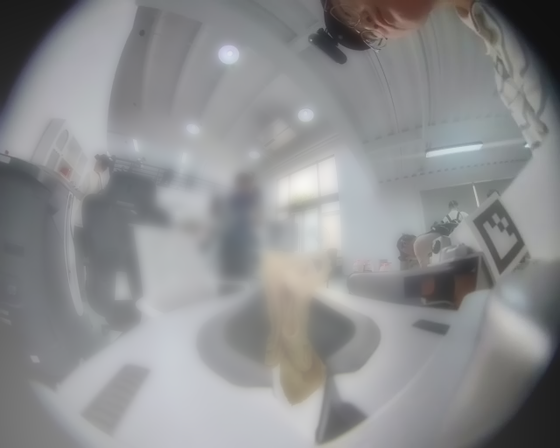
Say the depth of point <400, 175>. about 8.7 ft
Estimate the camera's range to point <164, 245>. about 1.8 ft
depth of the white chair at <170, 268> about 1.8 ft
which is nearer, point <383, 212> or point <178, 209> point <383, 212>
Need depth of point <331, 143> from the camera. about 14.7 ft
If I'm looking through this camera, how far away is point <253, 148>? about 19.5 ft
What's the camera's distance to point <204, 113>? about 12.5 ft
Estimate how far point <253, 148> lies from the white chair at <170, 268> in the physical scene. about 22.0 ft
